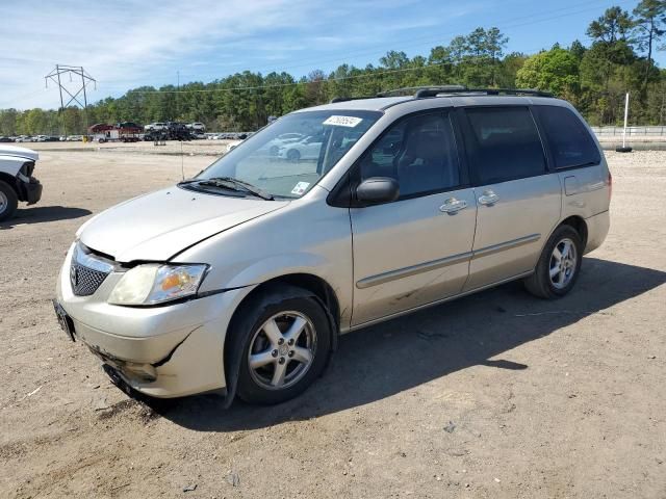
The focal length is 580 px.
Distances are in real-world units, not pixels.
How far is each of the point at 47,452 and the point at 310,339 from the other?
5.27 feet

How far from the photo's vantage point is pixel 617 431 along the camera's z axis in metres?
3.23

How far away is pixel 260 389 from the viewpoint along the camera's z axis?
11.4ft

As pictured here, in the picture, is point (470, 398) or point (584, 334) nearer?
point (470, 398)

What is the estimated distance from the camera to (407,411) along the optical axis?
348 cm

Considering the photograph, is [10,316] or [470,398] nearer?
[470,398]

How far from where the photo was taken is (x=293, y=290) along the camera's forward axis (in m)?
3.51

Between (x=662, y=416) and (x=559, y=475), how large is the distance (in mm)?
962

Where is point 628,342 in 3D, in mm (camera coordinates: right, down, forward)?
(2265, 715, 4418)

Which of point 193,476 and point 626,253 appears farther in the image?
point 626,253

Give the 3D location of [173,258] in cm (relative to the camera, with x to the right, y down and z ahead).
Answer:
(-87, 5, 313)

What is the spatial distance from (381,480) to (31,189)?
32.4ft

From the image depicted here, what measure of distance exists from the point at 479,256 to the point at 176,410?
2512mm

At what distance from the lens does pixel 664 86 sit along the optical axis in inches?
2645

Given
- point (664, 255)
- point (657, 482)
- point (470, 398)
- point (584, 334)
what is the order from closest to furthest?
point (657, 482) < point (470, 398) < point (584, 334) < point (664, 255)

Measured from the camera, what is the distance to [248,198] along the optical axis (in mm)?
3773

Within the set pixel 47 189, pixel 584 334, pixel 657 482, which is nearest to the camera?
pixel 657 482

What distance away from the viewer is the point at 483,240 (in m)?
4.52

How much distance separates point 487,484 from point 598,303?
3.14 metres

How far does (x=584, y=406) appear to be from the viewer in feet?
11.5

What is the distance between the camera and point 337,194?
3.69m

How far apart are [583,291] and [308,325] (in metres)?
3.33

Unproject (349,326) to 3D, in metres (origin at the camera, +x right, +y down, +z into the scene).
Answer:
(0.11, 0.53, 3.92)
